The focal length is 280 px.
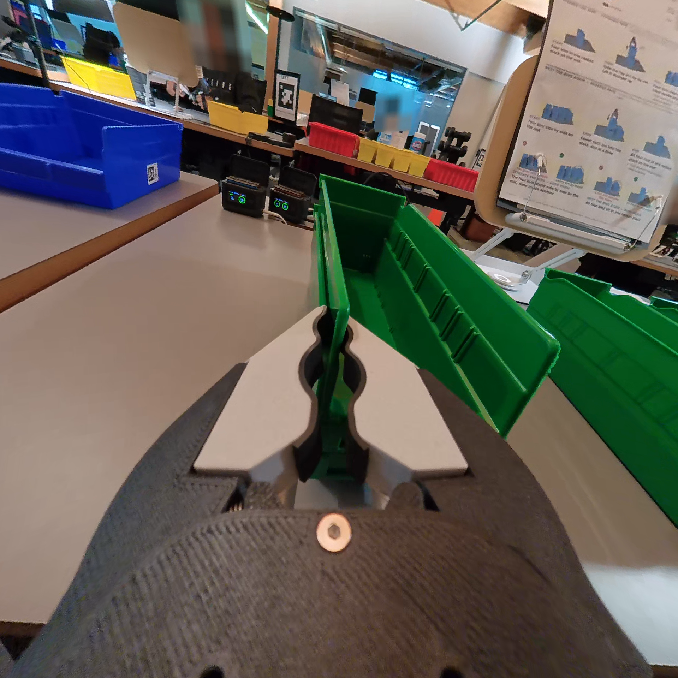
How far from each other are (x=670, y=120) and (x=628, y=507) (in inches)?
23.24

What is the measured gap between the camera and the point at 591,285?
39.5cm

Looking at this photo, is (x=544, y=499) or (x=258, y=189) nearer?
(x=544, y=499)

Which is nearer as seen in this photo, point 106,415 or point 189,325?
point 106,415

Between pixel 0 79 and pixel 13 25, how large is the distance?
1.714 ft

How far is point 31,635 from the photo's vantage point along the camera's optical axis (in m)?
0.117

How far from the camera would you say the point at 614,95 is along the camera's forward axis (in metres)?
0.428

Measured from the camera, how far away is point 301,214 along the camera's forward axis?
58.1 centimetres

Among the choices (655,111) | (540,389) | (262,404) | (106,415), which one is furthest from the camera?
(655,111)

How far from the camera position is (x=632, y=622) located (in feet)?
0.548

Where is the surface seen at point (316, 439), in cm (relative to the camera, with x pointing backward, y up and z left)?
(-7.4, -2.6, 0.6)

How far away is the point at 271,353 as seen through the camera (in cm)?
10.1

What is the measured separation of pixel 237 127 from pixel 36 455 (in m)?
1.899

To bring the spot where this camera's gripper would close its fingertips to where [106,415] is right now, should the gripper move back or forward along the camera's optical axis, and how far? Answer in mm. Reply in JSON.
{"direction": "forward", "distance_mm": 34}

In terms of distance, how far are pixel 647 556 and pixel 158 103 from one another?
255.0 centimetres

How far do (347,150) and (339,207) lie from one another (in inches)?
60.74

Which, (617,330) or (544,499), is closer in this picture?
(544,499)

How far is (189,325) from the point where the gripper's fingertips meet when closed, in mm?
189

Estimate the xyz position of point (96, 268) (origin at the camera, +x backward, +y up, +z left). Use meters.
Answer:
(-0.308, 0.077, 0.262)

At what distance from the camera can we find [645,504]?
238 millimetres

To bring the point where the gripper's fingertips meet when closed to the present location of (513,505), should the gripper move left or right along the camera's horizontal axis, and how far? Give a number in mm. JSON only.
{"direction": "right", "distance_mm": 36}

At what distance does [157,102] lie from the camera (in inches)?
67.63

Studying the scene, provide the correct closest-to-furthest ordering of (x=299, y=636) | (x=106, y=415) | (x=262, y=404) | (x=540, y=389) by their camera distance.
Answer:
(x=299, y=636) < (x=262, y=404) < (x=106, y=415) < (x=540, y=389)

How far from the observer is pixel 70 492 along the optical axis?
0.495 ft

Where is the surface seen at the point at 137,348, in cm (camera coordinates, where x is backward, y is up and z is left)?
(-23.7, -0.8, 16.8)

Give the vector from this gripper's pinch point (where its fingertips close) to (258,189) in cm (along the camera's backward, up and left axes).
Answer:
(-38.8, 26.9, 15.3)

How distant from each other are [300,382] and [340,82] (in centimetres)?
479.3
